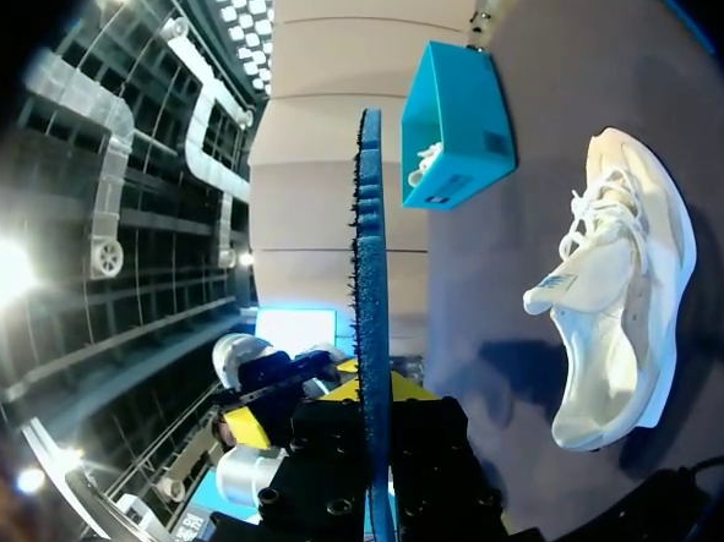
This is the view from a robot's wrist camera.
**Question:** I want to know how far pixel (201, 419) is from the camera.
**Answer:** 5.76 meters.

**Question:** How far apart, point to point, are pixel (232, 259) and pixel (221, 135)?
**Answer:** 3.77 meters.

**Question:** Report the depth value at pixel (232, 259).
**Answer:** 7.25 meters.

